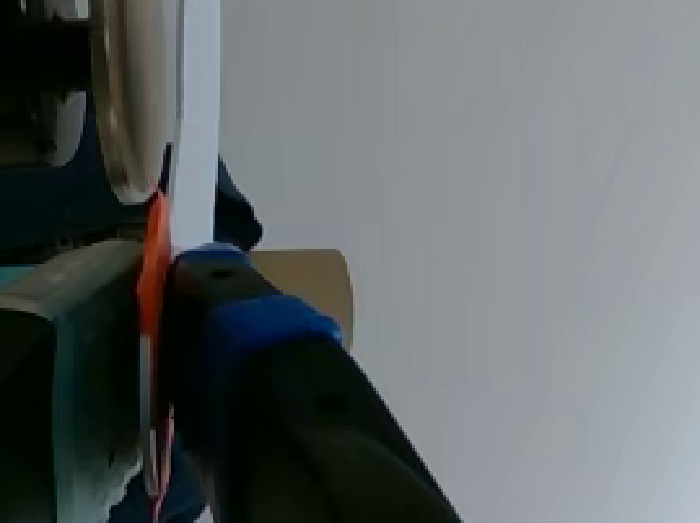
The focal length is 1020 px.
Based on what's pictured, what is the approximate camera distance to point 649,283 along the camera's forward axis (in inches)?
46.77

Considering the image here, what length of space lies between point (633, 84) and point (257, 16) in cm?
38.0

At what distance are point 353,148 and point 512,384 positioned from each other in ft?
1.30

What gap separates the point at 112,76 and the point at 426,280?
3.395 feet

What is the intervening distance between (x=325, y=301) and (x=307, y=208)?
0.49 m

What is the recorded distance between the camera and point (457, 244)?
1139 mm

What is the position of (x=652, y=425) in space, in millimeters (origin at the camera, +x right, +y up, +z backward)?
(382, -210, -1332)

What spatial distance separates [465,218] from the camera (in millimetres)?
1120

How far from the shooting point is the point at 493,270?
116.5 centimetres

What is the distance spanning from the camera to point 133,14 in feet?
0.49

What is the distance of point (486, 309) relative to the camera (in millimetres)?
1197

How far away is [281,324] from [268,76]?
91.9 cm

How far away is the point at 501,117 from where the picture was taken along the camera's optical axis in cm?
104.9

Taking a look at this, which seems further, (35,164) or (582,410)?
(582,410)

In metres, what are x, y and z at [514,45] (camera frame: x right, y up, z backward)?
(0.158, 0.210, -1.003)

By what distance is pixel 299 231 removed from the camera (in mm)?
1117

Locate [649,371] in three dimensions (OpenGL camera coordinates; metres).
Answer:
(0.361, -0.134, -1.272)

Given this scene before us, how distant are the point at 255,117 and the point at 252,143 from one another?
3.0cm

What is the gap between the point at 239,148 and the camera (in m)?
1.05
